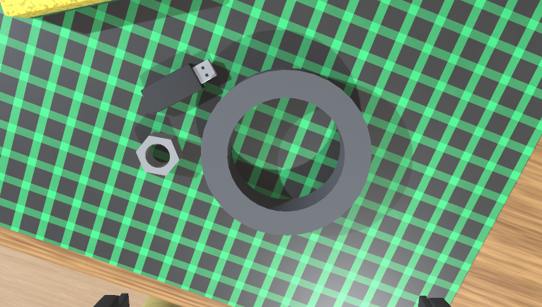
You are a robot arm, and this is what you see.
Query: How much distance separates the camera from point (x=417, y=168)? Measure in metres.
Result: Approximately 0.312 m.
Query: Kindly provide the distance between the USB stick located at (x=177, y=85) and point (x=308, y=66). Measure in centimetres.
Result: Approximately 8.7 cm.
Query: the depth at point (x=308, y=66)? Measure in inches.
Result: Approximately 11.7 in.
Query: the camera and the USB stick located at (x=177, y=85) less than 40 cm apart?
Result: Yes.
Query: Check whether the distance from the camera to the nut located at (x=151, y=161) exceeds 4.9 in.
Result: Yes.
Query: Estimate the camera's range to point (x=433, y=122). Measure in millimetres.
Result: Approximately 304 mm.
